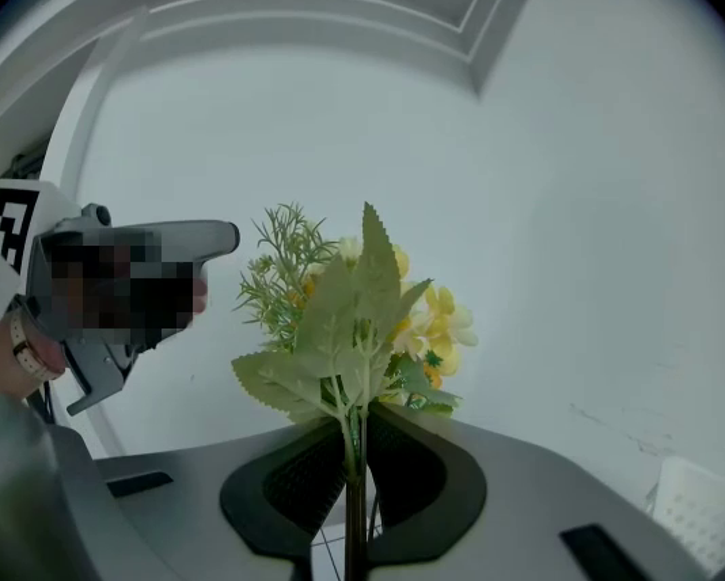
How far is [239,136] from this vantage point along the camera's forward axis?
290 millimetres

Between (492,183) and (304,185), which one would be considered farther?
(492,183)

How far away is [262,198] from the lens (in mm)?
314

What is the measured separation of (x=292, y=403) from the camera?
0.09 meters

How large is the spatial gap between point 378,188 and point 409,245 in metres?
0.12

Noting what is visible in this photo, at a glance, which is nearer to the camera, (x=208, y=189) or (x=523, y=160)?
(x=208, y=189)

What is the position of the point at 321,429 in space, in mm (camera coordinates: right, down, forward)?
(-19, 63, 79)

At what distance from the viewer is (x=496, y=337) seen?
42.5 cm

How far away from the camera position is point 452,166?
40.4 centimetres

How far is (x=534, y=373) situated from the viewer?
13.15 inches

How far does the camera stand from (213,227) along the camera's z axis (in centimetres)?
12.2

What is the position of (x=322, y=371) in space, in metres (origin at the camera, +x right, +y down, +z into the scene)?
(-0.020, 0.040, 0.097)

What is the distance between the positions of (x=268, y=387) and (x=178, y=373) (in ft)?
1.23

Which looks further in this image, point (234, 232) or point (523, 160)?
point (523, 160)

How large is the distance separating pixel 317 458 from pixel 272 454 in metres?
0.02

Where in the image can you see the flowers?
[356,316]

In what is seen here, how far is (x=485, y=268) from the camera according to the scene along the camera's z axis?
442 mm

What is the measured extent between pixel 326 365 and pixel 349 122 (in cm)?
43.5
